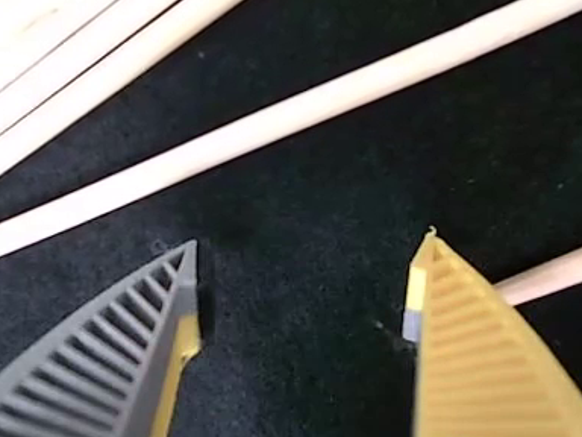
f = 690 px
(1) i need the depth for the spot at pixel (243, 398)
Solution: 14.5 centimeters
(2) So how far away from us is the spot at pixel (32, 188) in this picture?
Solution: 12.7 centimeters
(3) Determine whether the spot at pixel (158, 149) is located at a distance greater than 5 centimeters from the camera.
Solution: Yes
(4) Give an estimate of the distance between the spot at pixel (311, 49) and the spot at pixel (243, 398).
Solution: 7.2 centimeters
